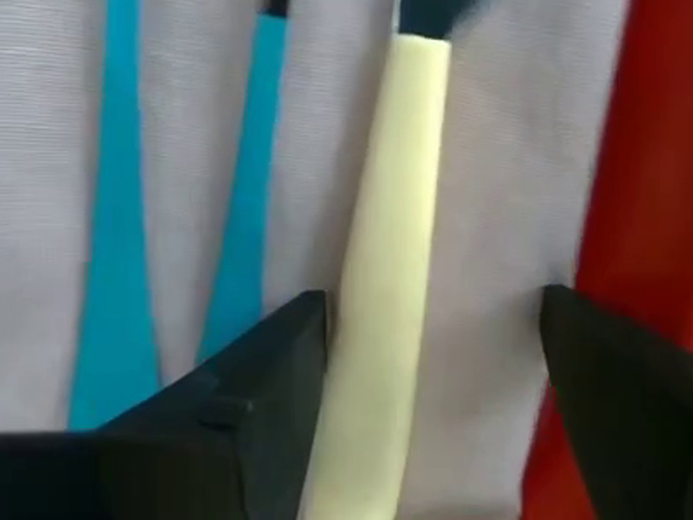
Input: What left-right and up-down translation of the end effector aligns it with the yellow-handled knife seen at (x=387, y=233), leaving depth alone (millimetres)? Count right and up as positive.
Output: -9, 18
Input: From the wrist camera, does the pale napkin seen at (x=6, y=162) show up left or right of the gripper?
Output: left
Input: Gripper-frame vertical error to the pale napkin seen at (x=6, y=162) (millimetres)? Use signs: + is up.
Output: 31
